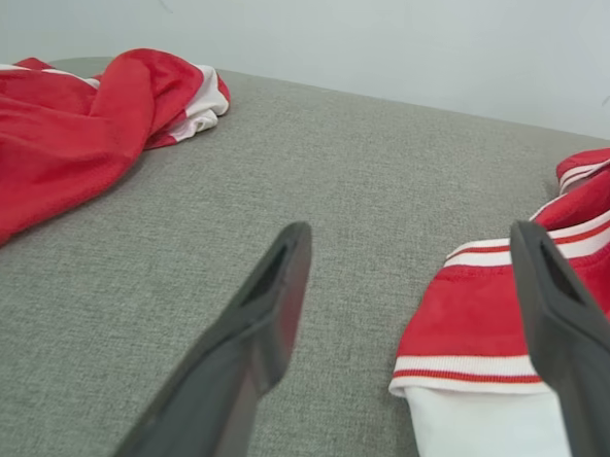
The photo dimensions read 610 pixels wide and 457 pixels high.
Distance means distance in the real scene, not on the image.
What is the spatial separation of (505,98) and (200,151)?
433mm

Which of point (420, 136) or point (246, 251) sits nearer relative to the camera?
point (246, 251)

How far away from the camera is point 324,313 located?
0.223 meters

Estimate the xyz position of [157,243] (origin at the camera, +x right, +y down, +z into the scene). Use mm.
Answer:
(-69, 7, 254)

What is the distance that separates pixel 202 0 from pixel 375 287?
19.49 inches

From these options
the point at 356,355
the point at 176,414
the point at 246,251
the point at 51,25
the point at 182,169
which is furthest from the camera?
the point at 51,25

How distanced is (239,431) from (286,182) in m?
0.232

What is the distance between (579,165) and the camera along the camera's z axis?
28.6cm

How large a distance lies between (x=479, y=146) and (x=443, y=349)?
0.224 metres

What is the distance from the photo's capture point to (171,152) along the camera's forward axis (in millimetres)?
322

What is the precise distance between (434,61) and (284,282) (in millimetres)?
566

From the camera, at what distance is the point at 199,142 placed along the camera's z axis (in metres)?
0.335

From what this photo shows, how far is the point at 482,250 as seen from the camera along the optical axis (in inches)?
9.15

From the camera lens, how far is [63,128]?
11.06 inches

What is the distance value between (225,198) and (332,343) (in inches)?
4.47

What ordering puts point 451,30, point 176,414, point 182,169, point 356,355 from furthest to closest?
point 451,30 → point 182,169 → point 356,355 → point 176,414

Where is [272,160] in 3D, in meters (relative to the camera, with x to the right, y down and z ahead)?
(-0.019, -0.043, 0.322)

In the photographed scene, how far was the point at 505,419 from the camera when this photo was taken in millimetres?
163

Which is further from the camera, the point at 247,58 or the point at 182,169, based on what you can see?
the point at 247,58

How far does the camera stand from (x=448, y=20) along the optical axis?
56.0 cm

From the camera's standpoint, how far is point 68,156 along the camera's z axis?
0.269m

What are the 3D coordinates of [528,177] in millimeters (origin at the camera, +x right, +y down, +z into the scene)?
(156, -36, 326)
